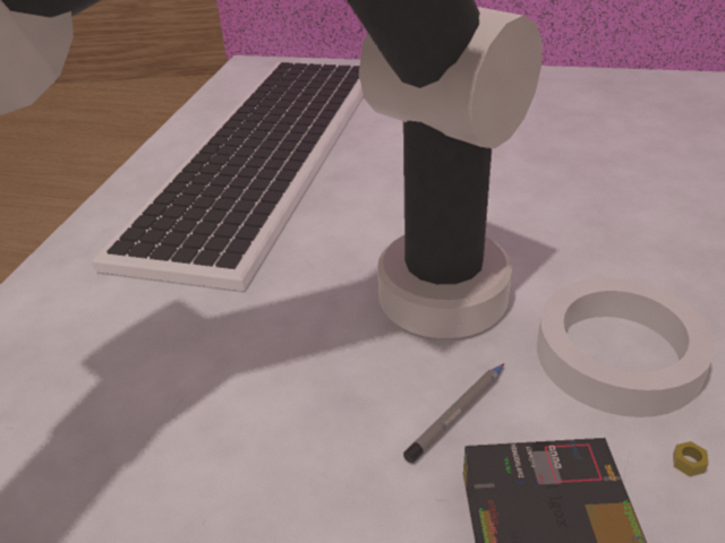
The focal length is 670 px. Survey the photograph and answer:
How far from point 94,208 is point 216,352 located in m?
0.246

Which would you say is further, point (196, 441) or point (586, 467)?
point (196, 441)

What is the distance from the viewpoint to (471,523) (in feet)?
1.150

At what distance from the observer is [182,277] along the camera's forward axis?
521 millimetres

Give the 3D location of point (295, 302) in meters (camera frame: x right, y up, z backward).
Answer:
(-0.051, -0.023, -0.502)

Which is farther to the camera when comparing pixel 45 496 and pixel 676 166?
pixel 676 166

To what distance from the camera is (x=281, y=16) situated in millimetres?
881

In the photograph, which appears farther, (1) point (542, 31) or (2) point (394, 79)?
(1) point (542, 31)

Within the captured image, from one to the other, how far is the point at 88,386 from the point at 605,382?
0.328 m

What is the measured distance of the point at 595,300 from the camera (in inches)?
18.21

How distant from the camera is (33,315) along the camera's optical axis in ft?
1.659

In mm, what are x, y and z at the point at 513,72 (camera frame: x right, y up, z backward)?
(83, 110, -369)

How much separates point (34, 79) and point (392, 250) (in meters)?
0.279

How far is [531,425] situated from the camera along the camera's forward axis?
0.401 m

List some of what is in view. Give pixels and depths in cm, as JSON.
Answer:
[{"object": "pen", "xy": [451, 415], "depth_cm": 40.0}, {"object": "nut", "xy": [692, 453], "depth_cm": 37.6}, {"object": "keyboard", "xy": [238, 182], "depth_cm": 61.5}]

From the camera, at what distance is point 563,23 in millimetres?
808

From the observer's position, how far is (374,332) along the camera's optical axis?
1.550ft

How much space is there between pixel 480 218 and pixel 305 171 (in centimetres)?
24.4
